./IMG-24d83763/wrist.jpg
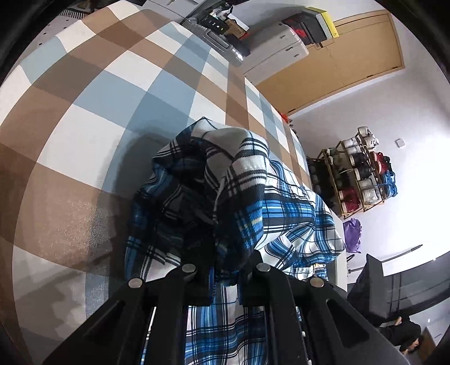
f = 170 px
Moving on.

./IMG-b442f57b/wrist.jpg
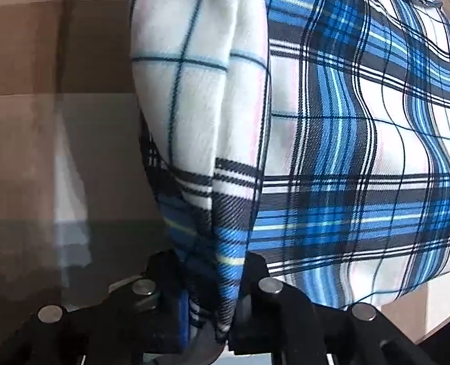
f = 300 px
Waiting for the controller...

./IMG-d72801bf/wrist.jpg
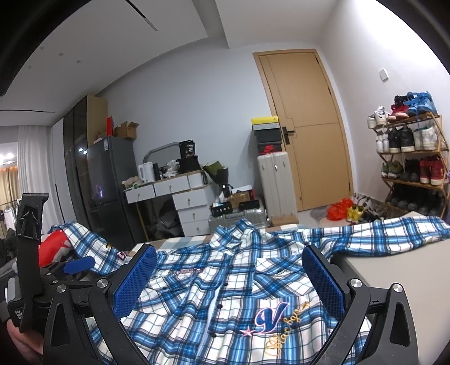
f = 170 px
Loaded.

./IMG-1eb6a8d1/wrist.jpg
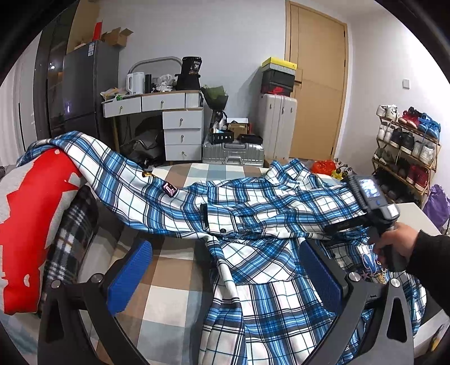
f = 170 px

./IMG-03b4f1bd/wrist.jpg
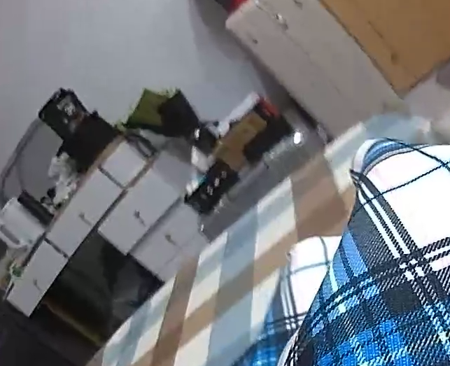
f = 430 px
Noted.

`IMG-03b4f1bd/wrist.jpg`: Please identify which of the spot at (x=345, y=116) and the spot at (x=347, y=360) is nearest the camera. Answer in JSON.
{"value": "spot at (x=347, y=360)"}
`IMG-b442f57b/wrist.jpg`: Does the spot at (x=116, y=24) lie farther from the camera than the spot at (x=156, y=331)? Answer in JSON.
{"value": true}
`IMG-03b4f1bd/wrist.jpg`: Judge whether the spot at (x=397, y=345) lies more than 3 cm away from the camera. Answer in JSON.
{"value": true}
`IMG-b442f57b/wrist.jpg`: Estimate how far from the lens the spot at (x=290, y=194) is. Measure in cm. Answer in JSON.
{"value_cm": 13.7}
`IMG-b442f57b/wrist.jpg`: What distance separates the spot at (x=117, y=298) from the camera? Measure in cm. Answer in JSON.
{"value_cm": 7.4}
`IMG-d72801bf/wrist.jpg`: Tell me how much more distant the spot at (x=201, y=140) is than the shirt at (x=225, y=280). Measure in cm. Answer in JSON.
{"value_cm": 143.5}
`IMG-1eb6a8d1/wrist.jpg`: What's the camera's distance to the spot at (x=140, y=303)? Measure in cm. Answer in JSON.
{"value_cm": 19.1}
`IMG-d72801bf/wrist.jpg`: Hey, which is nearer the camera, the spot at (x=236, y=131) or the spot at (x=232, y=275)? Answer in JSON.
{"value": "spot at (x=232, y=275)"}
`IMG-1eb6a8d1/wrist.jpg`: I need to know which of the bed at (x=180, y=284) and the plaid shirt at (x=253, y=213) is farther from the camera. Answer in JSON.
{"value": "plaid shirt"}
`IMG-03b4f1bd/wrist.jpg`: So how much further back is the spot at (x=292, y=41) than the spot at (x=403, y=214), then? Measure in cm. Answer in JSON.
{"value_cm": 121.4}
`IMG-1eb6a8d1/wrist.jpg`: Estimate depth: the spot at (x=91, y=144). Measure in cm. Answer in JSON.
{"value_cm": 18.3}
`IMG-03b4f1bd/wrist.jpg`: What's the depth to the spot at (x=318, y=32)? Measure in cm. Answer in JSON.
{"value_cm": 128.1}
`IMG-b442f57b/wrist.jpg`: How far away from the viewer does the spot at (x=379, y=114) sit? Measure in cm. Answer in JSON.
{"value_cm": 15.4}
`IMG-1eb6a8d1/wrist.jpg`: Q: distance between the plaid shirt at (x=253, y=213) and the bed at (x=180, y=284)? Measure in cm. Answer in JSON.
{"value_cm": 21.1}
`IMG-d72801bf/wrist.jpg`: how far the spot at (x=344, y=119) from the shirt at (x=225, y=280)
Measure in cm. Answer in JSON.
{"value_cm": 198.3}
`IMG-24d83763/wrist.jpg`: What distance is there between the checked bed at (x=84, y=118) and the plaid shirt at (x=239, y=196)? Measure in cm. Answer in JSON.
{"value_cm": 13.7}
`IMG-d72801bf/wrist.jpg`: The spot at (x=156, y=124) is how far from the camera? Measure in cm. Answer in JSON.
{"value_cm": 179.7}
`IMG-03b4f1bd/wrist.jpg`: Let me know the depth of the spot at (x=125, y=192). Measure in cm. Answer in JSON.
{"value_cm": 153.9}
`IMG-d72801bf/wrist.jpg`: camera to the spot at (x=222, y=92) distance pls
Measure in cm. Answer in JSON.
{"value_cm": 165.5}
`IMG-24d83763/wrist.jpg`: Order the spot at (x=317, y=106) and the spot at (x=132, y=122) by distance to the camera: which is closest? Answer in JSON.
{"value": "spot at (x=132, y=122)"}
